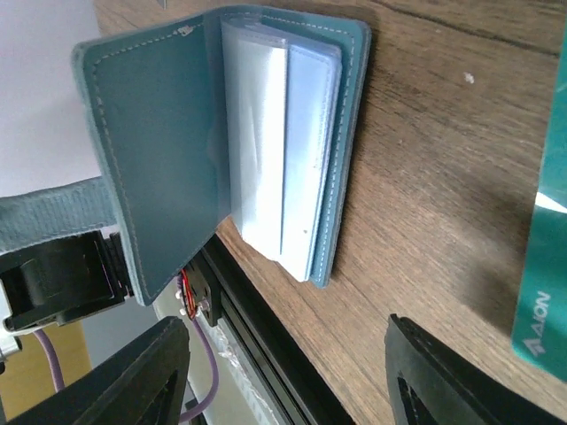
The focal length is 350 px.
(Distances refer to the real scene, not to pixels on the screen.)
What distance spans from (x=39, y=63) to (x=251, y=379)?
499 mm

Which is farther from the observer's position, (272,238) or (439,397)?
(272,238)

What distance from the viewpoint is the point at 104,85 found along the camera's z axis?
94 mm

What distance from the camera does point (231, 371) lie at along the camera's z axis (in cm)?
35.4

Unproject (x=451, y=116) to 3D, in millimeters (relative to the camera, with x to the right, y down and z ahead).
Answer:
(43, -24, 87)

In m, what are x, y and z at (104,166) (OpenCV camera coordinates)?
(-0.053, -0.014, 0.102)

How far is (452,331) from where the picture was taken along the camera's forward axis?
10.6 cm

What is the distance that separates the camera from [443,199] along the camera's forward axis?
0.096 m

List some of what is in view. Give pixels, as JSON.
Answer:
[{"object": "clear plastic sleeves", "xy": [266, 142]}]

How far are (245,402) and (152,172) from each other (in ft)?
1.034

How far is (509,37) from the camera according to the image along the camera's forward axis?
71 mm

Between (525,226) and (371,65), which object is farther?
(371,65)

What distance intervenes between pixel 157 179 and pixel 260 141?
40 millimetres

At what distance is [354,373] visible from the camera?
0.163m

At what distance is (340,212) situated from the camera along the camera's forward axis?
0.425ft

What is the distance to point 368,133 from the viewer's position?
0.366 feet

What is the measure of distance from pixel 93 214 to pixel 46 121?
0.518 meters

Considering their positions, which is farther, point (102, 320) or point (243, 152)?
point (102, 320)
